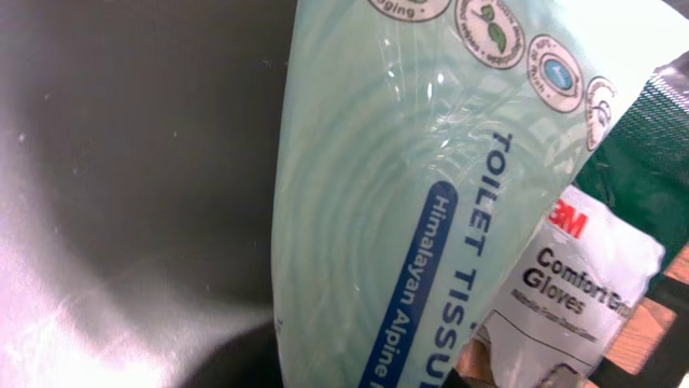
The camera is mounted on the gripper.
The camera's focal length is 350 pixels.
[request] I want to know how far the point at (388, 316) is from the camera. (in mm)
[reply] 67 mm
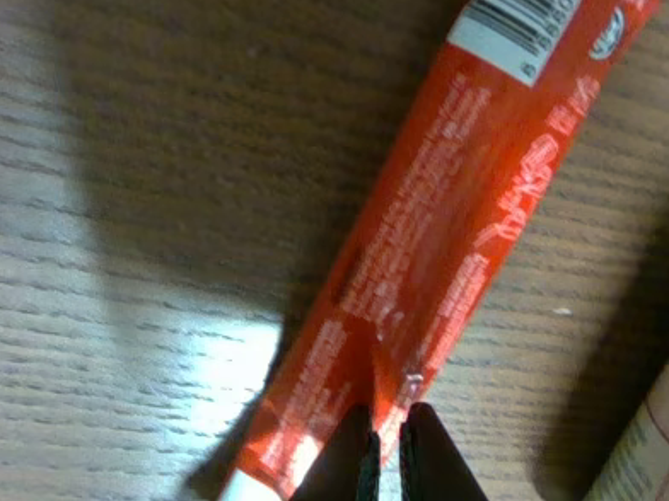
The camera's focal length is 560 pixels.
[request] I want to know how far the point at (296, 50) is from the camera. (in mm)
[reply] 83 mm
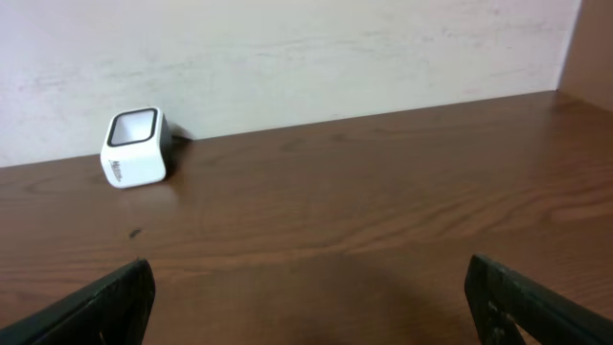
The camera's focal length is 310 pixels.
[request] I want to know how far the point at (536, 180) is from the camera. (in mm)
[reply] 382 mm
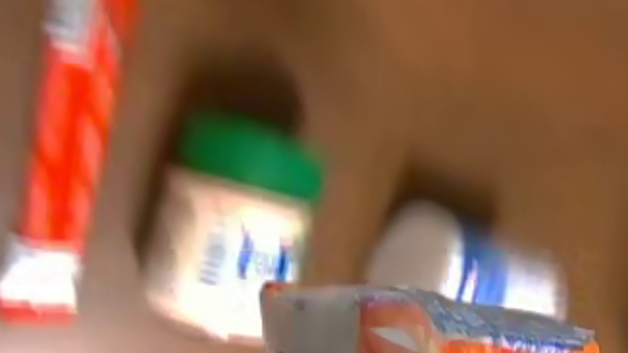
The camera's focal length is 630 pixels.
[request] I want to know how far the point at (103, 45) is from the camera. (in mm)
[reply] 284 mm
